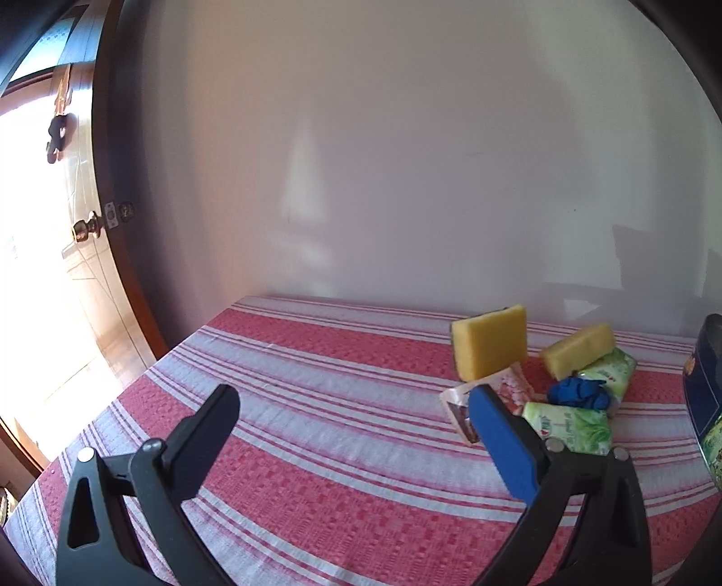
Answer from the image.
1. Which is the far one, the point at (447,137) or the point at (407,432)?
the point at (447,137)
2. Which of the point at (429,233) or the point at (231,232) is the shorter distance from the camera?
the point at (429,233)
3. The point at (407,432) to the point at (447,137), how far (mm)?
285mm
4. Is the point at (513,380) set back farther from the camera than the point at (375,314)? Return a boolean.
false
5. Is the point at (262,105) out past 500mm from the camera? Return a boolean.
false
